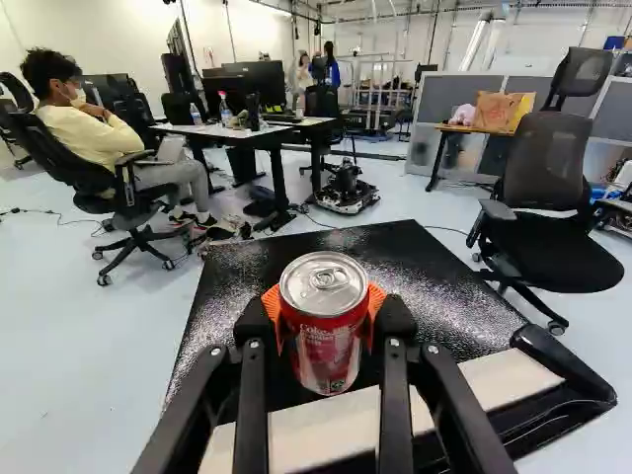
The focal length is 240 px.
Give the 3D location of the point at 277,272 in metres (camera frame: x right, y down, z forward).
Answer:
(-0.081, 0.046, 0.407)

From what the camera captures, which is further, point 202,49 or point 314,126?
point 202,49

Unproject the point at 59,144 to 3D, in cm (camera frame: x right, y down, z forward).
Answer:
(-122.7, -46.5, 104.8)

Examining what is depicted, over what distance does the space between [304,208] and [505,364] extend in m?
2.26

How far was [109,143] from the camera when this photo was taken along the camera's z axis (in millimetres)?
1176

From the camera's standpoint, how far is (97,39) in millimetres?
4296

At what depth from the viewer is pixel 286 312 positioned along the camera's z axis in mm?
140

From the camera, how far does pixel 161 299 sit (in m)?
1.43

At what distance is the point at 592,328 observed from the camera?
1239mm

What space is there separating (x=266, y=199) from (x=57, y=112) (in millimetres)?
1712

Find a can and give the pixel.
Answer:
(326, 336)

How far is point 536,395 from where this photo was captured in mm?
246

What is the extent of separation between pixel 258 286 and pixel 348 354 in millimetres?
253

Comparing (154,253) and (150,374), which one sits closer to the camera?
(150,374)

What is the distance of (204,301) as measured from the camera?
35.1cm

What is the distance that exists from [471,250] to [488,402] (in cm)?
191.4

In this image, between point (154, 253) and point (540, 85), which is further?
point (540, 85)

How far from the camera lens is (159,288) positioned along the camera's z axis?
1.51 m
